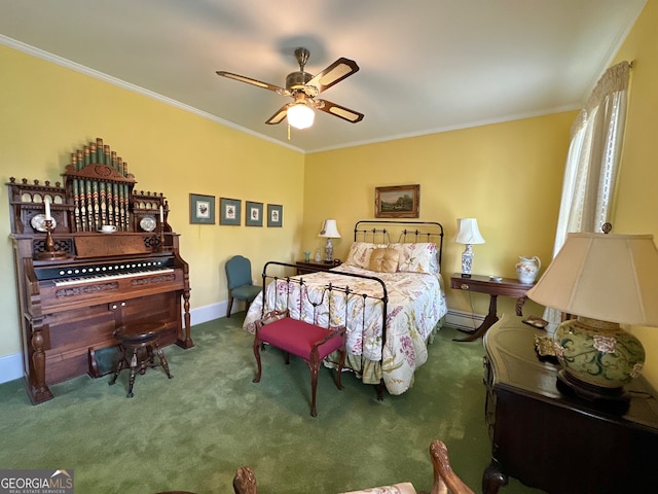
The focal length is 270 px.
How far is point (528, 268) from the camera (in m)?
3.082
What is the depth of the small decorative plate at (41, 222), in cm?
227.9
